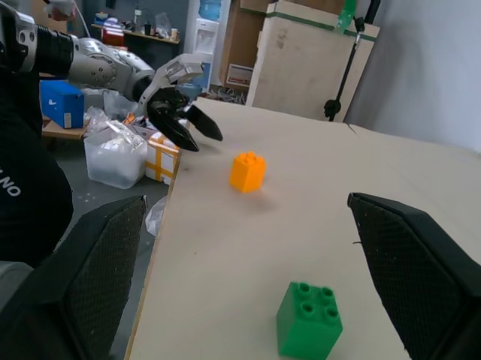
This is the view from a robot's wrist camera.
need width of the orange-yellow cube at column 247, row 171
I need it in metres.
0.043 metres, roughly.

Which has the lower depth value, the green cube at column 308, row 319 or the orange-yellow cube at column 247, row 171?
I'd say the green cube.

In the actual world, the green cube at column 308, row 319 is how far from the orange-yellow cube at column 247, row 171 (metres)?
The distance is about 0.200 metres.

